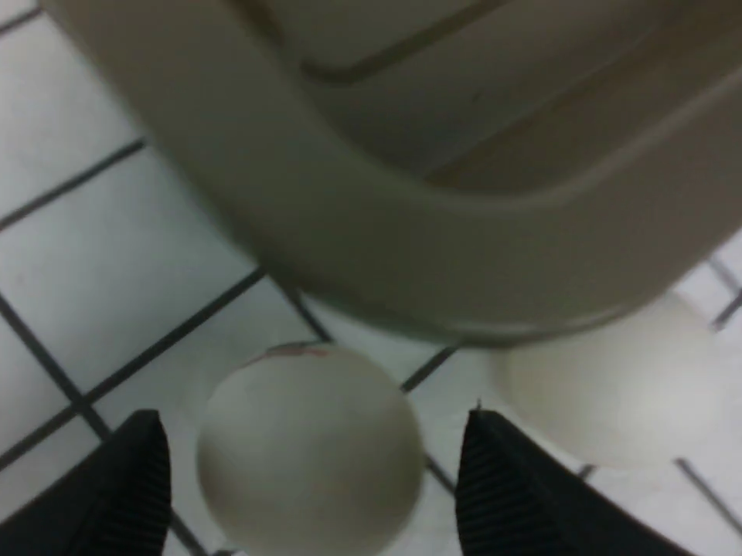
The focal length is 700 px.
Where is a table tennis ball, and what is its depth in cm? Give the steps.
Location: (617, 384)
Opposite edges: (532, 425), (715, 361)
Span in the image = sqrt((715 - 532)**2 + (425 - 361)**2) = 194 px
Physical span ~ 4.1 cm
Distance from the camera = focal length * physical span / span in the image = 700 * 4.1 / 194 = 14.8 cm
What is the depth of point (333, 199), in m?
0.074
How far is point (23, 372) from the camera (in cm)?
14.5
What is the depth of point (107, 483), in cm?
9.0
